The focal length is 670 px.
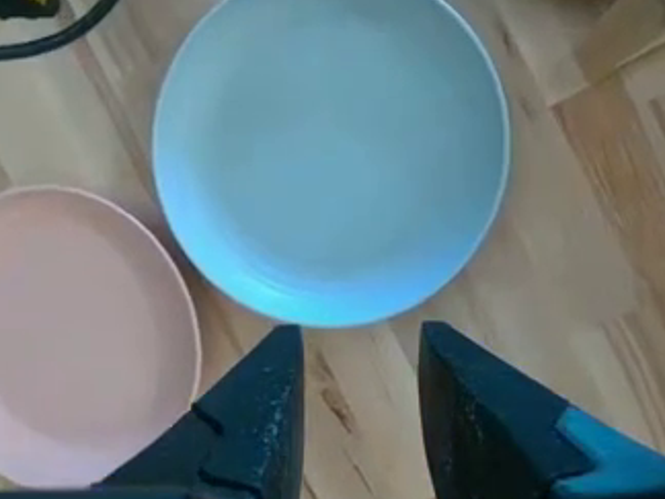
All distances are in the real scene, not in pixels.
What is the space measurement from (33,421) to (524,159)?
0.357 m

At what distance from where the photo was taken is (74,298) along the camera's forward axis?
42.6 cm

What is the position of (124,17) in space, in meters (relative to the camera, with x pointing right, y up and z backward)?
(-0.128, 0.143, -0.399)

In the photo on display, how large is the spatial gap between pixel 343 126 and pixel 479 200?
8.7 cm

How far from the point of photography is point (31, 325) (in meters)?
0.434

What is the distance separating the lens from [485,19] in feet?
1.195

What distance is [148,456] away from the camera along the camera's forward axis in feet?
0.206

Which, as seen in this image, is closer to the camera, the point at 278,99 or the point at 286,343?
the point at 286,343

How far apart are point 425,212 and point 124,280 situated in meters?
0.194

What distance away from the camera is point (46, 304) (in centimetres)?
43.0

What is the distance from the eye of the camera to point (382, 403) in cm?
40.1

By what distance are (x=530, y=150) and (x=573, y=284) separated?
7.7 centimetres

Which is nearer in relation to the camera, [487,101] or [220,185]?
[487,101]

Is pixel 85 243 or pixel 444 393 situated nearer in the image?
pixel 444 393

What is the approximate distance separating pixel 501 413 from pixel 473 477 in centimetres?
1.1

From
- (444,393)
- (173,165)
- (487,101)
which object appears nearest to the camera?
(444,393)

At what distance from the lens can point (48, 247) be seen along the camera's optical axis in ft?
1.395

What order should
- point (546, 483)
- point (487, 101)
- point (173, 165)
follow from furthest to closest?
point (173, 165) > point (487, 101) > point (546, 483)

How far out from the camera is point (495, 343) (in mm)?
385

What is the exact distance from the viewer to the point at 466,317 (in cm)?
38.6

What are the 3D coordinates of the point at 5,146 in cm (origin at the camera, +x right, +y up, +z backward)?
(-21.5, 6.7, -42.3)

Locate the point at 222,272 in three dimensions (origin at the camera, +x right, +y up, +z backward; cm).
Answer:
(-6.4, -1.3, -38.3)
